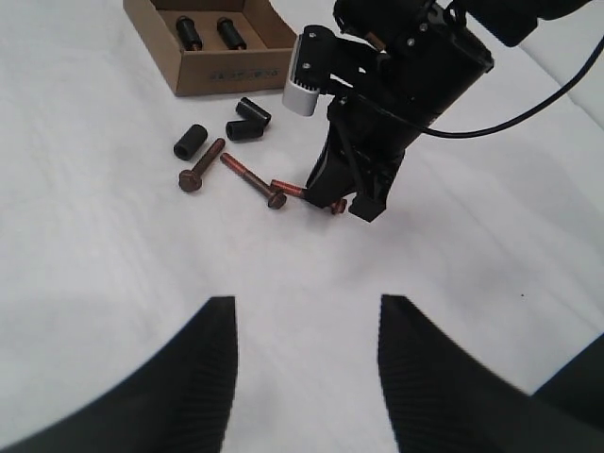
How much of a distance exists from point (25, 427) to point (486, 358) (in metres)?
0.343

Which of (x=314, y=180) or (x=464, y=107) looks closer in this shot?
(x=314, y=180)

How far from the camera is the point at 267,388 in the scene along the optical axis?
32.9 centimetres

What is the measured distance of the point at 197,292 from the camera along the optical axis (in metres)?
0.343

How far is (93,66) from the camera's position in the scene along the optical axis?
0.441 meters

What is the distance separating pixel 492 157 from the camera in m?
0.609

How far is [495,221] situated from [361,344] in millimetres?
247

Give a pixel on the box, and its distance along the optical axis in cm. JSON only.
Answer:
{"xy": [212, 67], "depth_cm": 44.3}

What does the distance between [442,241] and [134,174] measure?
30.4cm

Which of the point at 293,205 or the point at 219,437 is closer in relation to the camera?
the point at 219,437

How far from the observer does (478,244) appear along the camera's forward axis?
495 millimetres

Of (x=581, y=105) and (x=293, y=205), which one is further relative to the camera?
(x=581, y=105)

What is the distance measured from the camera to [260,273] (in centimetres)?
37.8

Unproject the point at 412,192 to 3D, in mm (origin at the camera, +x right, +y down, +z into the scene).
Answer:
(121, -16, 513)

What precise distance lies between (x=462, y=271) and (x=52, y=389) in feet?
1.180

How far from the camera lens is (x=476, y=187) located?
55.5 cm

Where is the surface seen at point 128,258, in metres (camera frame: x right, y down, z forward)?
(-0.126, 0.038, 0.339)

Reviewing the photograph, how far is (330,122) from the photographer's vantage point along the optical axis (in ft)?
1.153
